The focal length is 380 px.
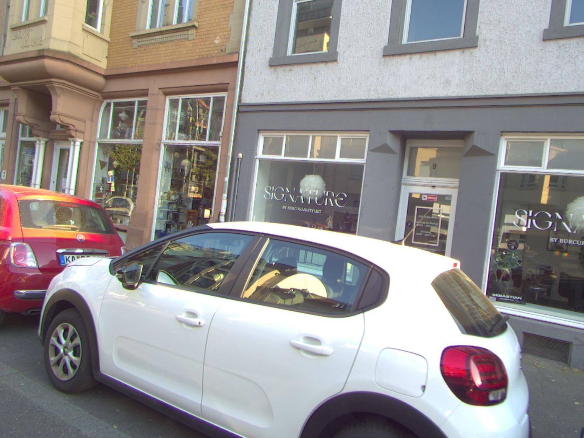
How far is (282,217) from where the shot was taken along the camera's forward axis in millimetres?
9016

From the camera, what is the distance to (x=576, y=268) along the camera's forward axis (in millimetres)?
8987

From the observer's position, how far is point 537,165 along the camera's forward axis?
17.1 ft

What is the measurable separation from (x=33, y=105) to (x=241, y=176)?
704cm

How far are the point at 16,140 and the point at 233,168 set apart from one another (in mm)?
9023

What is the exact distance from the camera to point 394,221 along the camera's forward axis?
21.3 feet

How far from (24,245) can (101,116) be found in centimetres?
742

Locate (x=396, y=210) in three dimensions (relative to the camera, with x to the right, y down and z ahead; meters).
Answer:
(1.81, -0.15, 6.44)

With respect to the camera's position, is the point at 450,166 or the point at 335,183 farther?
the point at 335,183

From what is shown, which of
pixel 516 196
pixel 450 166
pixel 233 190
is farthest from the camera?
pixel 516 196

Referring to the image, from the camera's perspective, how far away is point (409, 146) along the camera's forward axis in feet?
21.6

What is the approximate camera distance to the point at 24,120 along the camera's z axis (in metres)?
10.7

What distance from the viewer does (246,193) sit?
7.63 m

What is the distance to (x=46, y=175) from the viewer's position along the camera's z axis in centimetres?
1120

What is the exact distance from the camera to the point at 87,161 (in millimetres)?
10427

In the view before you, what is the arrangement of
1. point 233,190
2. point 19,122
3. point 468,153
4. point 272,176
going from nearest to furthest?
point 468,153 < point 233,190 < point 272,176 < point 19,122

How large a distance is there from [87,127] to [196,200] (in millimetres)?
3724

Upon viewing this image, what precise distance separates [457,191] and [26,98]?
11.1m

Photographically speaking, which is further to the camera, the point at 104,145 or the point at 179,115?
the point at 104,145

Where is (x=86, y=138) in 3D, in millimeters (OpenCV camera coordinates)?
(-5400, -2044, 10368)

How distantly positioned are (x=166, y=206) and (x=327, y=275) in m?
7.01

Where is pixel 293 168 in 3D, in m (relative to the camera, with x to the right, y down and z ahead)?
(0.04, -1.18, 9.21)

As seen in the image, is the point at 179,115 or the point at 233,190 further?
the point at 179,115
